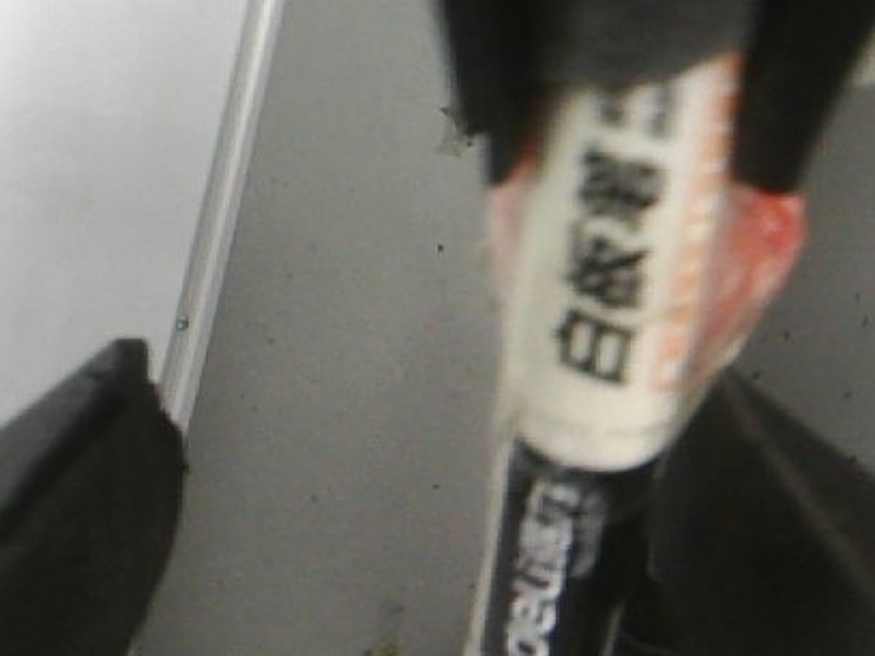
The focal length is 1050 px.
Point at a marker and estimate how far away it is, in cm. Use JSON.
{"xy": [623, 204], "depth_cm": 8.0}
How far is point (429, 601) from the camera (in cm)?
103.7
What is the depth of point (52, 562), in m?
0.082
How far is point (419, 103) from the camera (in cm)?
114.3
